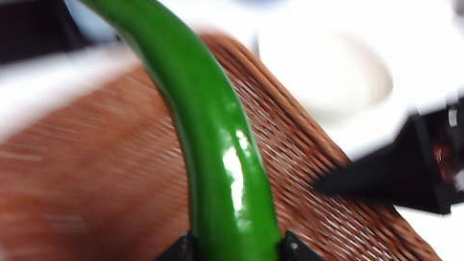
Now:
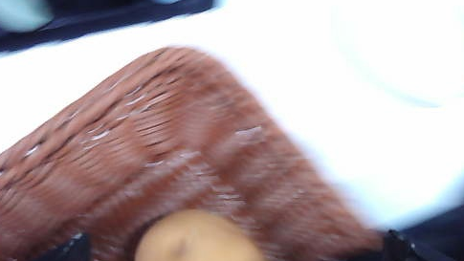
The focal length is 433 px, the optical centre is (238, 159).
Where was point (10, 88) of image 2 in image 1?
out of view
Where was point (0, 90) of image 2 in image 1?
out of view
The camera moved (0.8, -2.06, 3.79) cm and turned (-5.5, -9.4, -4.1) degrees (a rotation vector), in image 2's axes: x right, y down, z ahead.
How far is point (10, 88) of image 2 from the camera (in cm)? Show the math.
In image 1: out of view, so can't triangulate
Depth by eye ≈ 42.1 cm
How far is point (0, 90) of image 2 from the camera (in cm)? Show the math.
In image 1: out of view, so can't triangulate
Depth by eye ≈ 41.9 cm
